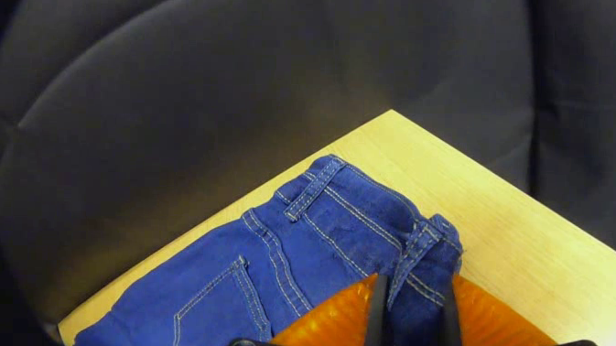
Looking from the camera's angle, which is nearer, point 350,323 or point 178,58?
point 350,323

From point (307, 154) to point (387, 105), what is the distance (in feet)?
0.370

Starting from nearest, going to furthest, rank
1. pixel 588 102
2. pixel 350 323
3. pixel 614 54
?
pixel 350 323, pixel 614 54, pixel 588 102

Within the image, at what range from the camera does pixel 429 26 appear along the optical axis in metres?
0.263

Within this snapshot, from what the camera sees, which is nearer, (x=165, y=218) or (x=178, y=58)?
(x=178, y=58)

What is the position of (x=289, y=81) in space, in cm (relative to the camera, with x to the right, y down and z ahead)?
(-2.2, -10.0, 27.7)

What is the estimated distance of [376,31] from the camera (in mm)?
259

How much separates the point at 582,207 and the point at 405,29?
0.466 metres

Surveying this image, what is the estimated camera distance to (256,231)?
0.224 metres

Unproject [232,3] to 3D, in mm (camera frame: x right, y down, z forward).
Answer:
(-80, -157, 209)

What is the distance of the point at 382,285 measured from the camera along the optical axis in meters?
0.125

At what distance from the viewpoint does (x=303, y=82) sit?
281 millimetres

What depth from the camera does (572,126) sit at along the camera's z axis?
0.293 m

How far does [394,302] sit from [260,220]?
0.135 metres

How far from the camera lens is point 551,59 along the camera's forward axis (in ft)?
0.874

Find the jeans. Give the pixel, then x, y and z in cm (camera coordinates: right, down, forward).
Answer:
(262,269), at (-3.7, 7.7, 20.1)

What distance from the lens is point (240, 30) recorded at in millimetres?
231

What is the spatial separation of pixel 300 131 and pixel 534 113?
362 mm
